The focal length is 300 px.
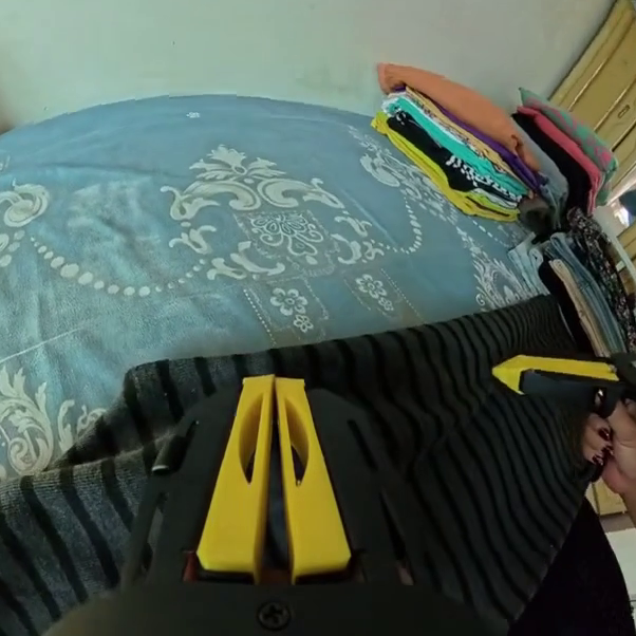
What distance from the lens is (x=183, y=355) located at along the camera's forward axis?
0.264 metres

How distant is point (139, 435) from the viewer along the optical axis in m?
0.177

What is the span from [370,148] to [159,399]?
2.641ft

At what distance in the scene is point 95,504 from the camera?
129 mm

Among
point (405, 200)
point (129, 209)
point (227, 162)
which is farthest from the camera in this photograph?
point (405, 200)

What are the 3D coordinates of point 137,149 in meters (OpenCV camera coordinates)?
(-0.298, -0.321, 0.435)

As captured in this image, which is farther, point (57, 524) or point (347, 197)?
point (347, 197)

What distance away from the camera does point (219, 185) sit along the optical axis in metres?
0.435

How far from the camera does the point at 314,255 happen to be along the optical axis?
0.413 metres

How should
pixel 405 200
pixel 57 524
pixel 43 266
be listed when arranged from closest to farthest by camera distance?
pixel 57 524
pixel 43 266
pixel 405 200

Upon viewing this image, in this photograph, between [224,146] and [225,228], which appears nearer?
[225,228]

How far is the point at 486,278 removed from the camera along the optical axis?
1.903 ft

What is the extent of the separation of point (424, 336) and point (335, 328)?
102mm

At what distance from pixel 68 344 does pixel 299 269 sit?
0.281m

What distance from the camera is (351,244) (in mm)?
458

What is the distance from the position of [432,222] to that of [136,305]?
585 mm

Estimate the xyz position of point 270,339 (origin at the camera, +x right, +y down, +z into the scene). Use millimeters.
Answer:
(-49, 22, 308)

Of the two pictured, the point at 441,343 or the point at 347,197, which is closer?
the point at 441,343

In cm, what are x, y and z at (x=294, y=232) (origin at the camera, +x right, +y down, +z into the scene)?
(-3.1, -12.3, 42.6)

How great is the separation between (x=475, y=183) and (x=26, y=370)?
3.167 feet

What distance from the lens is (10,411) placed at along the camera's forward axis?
16.6cm

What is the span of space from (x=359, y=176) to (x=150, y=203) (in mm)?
421

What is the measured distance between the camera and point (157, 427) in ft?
0.603
